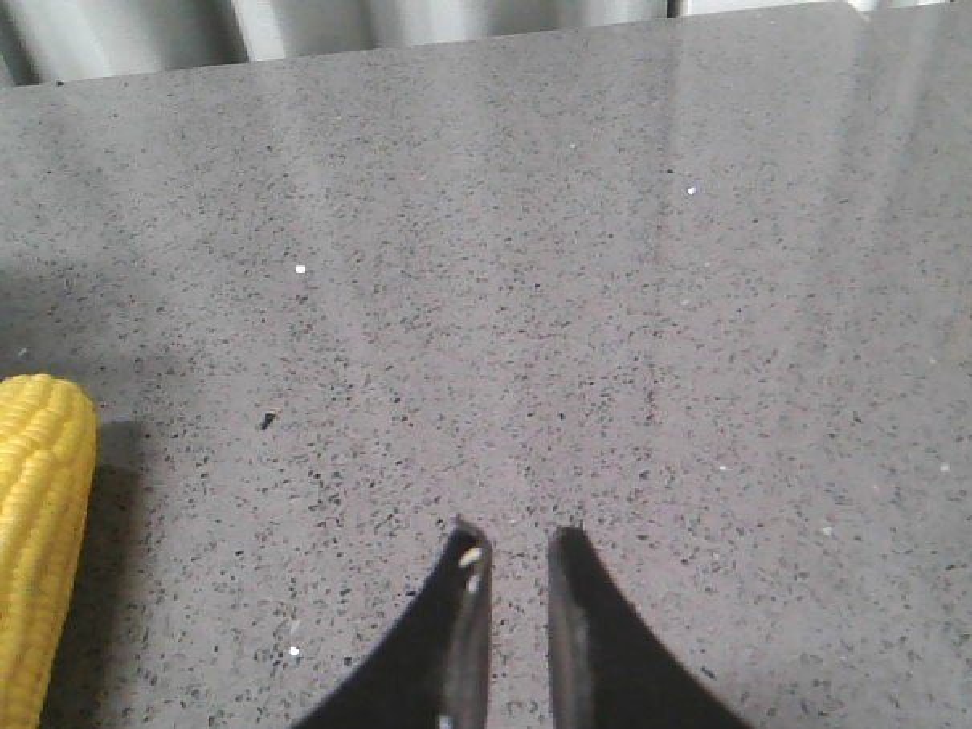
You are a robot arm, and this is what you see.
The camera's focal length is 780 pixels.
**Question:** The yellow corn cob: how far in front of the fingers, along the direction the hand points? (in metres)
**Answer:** 0.133m

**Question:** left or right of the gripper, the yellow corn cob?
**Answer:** left

